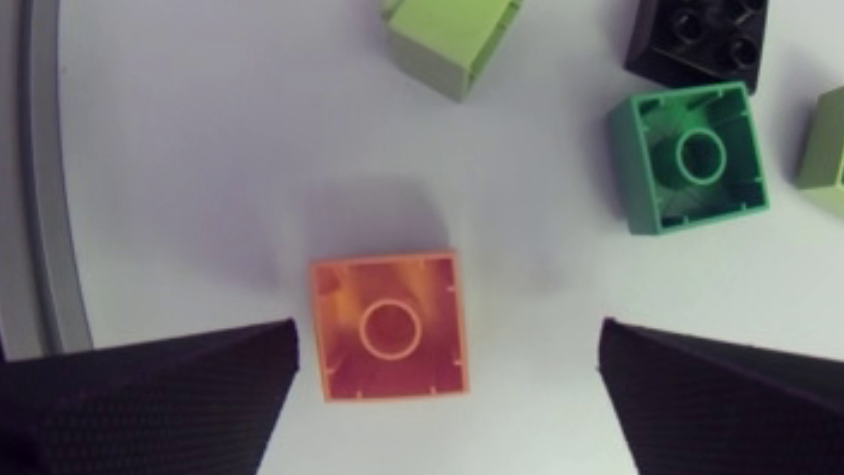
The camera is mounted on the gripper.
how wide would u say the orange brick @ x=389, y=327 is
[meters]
Around 0.032 meters, I'd say.
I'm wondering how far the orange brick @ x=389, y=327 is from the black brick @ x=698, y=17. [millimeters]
~103 millimeters
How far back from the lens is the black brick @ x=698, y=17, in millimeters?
Depth: 118 millimeters.
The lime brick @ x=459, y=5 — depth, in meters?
Close to 0.108 meters.
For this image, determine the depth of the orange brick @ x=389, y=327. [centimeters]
Roughly 11.6 centimeters.
